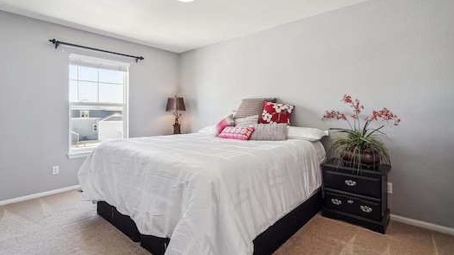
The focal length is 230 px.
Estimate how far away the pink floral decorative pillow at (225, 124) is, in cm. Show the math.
Endpoints: (234, 113), (216, 135)
True span ≈ 39.8 cm
Span in pixels = sqrt((234 - 216)^2 + (135 - 113)^2) = 28 px
Distance from the camera = focal length * true span / span in pixels = 230 * 39.8 / 28 = 326.9 cm
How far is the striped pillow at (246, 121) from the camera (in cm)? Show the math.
Endpoints: (235, 124), (258, 119)
True span ≈ 32.8 cm
Span in pixels = sqrt((258 - 235)^2 + (124 - 119)^2) = 24 px
Distance from the camera = focal length * true span / span in pixels = 230 * 32.8 / 24 = 314.3 cm
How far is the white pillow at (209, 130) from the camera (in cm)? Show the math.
Endpoints: (198, 132), (217, 127)
True span ≈ 29.0 cm
Span in pixels = sqrt((217 - 198)^2 + (132 - 127)^2) = 20 px
Distance from the camera = focal length * true span / span in pixels = 230 * 29.0 / 20 = 333.5 cm
